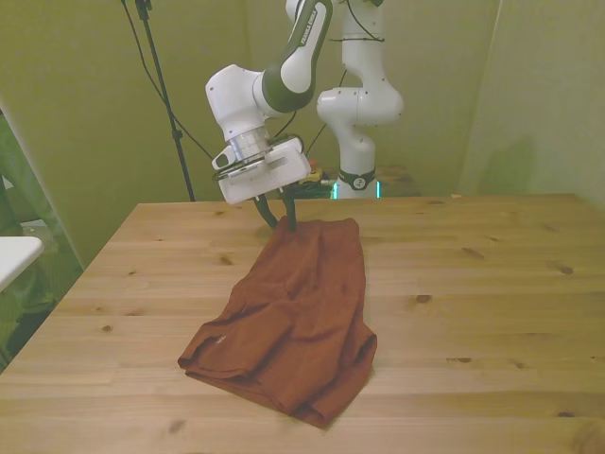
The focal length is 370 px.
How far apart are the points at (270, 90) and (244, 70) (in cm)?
11.1
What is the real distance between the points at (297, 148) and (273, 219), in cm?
17.1
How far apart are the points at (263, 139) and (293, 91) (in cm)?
11.7
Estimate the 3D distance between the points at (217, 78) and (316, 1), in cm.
23.9
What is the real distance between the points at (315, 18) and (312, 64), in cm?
9.4
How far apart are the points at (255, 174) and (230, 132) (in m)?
0.097
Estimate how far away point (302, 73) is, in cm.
66.6
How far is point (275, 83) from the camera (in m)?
0.657
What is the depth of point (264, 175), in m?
0.761
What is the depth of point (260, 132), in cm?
73.1
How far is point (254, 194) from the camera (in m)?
0.793
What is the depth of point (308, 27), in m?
0.689
